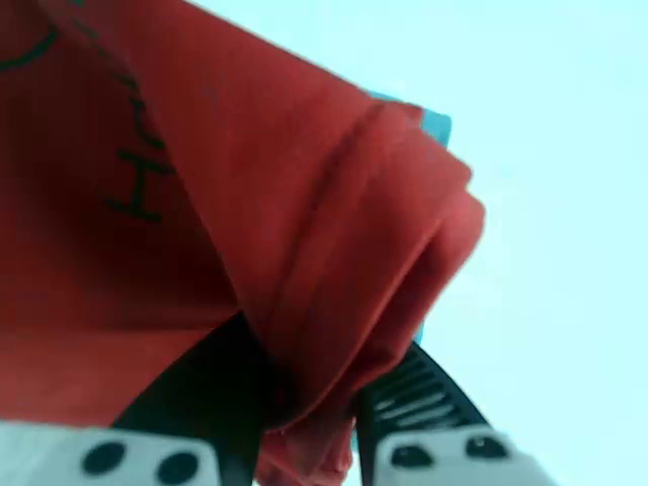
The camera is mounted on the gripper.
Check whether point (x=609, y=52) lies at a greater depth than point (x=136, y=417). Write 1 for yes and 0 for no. 1
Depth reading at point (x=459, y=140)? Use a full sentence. Point (x=459, y=140) has a depth from the camera of 23.1cm.
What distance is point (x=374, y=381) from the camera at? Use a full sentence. The estimated depth of point (x=374, y=381) from the camera is 9.8cm.
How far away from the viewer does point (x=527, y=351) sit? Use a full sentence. From the look of it, point (x=527, y=351) is 24.0cm from the camera.
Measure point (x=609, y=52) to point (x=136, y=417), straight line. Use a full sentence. In the real scene, point (x=609, y=52) and point (x=136, y=417) are separated by 30.5cm, point to point.
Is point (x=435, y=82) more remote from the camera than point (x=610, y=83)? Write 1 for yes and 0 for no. 0
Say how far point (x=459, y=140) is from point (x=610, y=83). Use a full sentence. Taking depth into account, point (x=459, y=140) and point (x=610, y=83) are 11.1cm apart.
